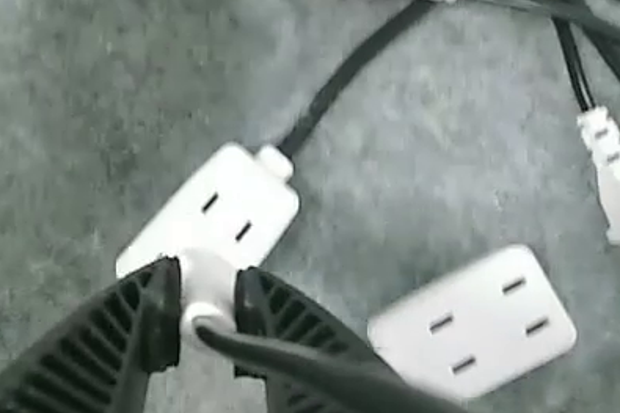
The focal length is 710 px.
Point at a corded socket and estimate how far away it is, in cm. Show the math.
Pixel: (490, 321)
Edges: (443, 278), (499, 385)
Apparent size = √((499 − 443)² + (385 − 278)²) = 121 px
Physical size ≈ 3.1 cm
Distance = focal length × physical size / apparent size = 710 × 3.1 / 121 = 18.2 cm
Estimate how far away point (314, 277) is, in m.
0.209
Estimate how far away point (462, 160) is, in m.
0.215
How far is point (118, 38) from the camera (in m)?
0.220
